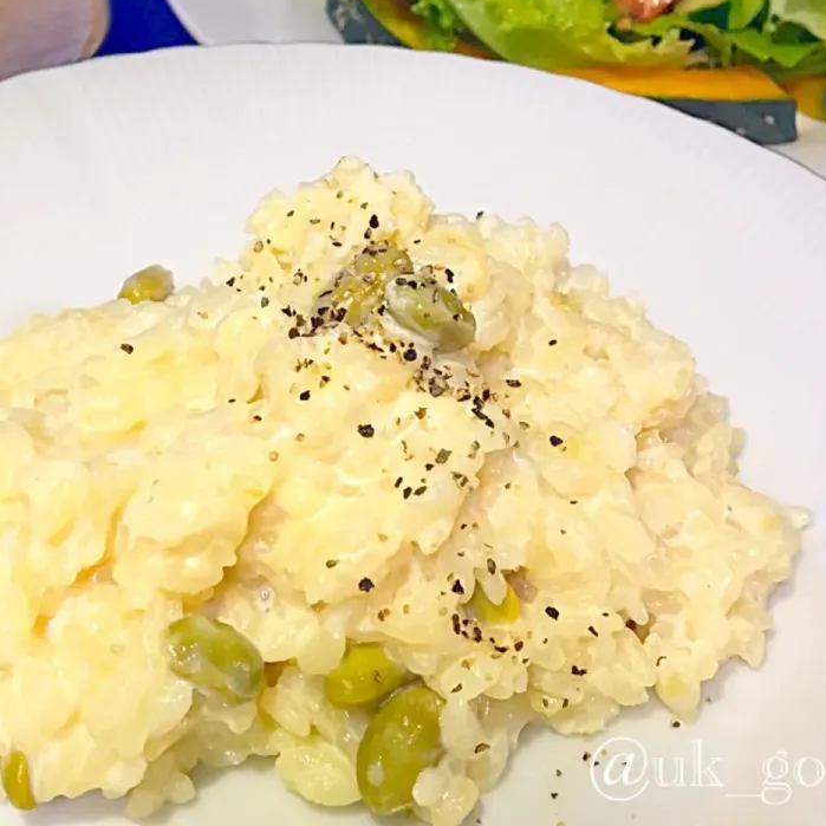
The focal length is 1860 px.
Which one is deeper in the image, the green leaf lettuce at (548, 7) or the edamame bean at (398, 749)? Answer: green leaf lettuce
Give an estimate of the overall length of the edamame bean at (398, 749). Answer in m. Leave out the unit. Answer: 0.02
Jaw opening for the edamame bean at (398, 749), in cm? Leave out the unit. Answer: 1
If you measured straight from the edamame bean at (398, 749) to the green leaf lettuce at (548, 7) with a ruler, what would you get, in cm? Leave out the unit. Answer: 18
